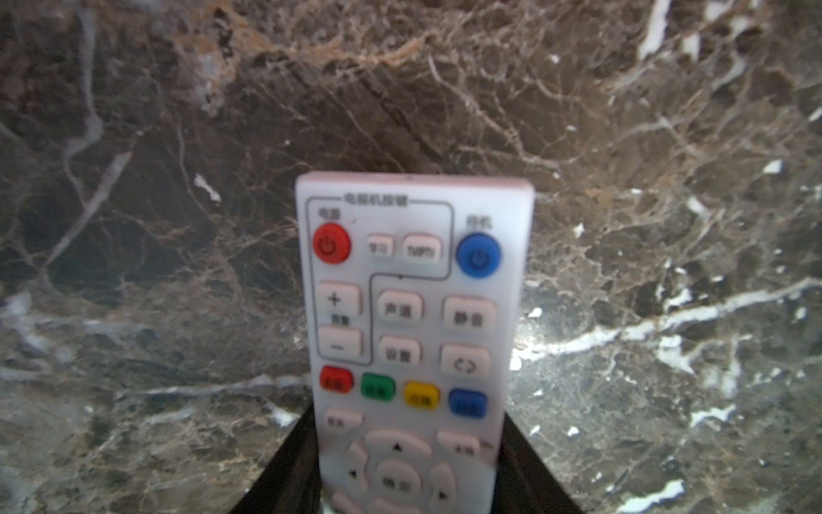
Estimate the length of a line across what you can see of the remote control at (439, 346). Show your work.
Physical size ≈ 4.6 cm
Opposite edges: (309, 341), (511, 349)
Size in pixels = sqrt((511 - 309)^2 + (349 - 341)^2) = 202 px
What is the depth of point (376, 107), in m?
0.088
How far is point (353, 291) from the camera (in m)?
0.063
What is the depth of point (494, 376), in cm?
6.2
